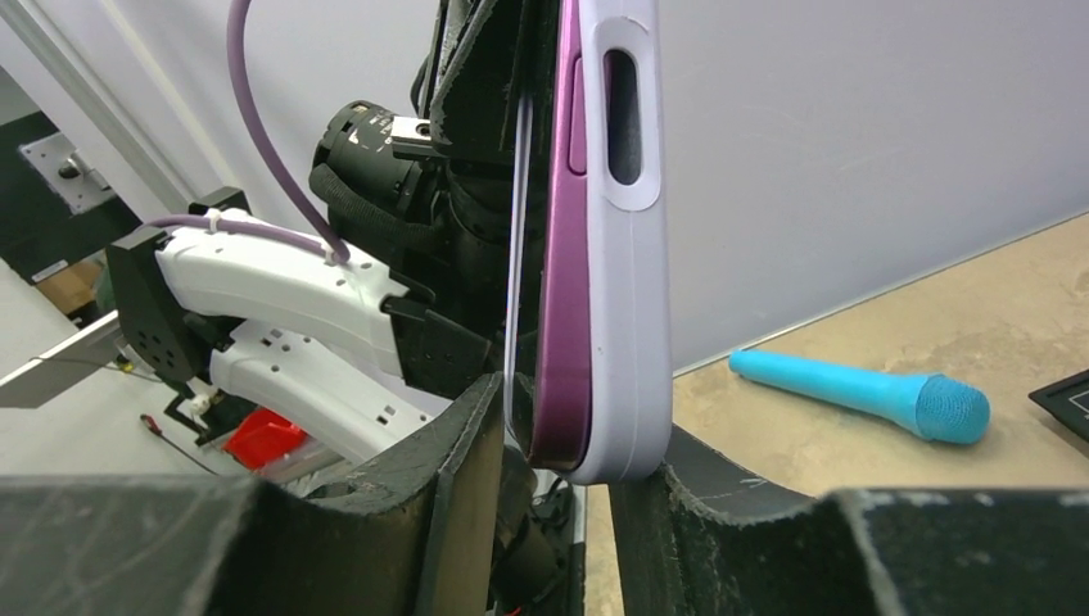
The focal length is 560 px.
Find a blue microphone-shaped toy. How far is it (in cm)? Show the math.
Position in the image: (853, 389)
Endpoints: (768, 351), (988, 425)
Span in pixels = sqrt((988 - 768)^2 + (425 - 351)^2) = 232 px
Real span: about 19.2 cm
Distance = focal length * real span / span in pixels = 560 * 19.2 / 232 = 46.3 cm
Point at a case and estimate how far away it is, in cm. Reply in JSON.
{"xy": [629, 322], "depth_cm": 7.2}
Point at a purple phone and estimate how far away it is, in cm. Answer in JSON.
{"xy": [561, 322], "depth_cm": 7.2}
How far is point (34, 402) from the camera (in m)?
1.013
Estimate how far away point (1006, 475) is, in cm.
36.9
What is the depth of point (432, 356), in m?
0.296
